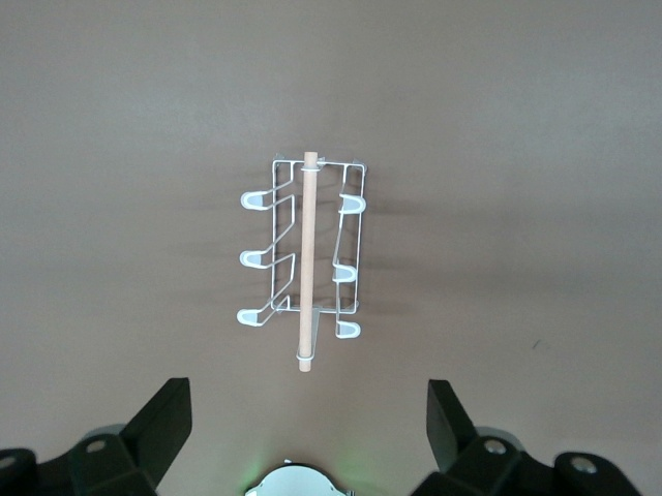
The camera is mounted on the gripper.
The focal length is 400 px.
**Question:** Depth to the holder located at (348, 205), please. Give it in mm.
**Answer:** about 441 millimeters

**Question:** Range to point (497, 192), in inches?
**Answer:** about 23.2 inches

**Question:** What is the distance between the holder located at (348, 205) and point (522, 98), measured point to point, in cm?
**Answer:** about 32.0 centimeters

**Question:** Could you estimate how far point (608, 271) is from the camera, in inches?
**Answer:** about 24.1 inches

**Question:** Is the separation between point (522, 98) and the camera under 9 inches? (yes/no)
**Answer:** no

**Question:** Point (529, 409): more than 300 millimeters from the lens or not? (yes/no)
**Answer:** yes

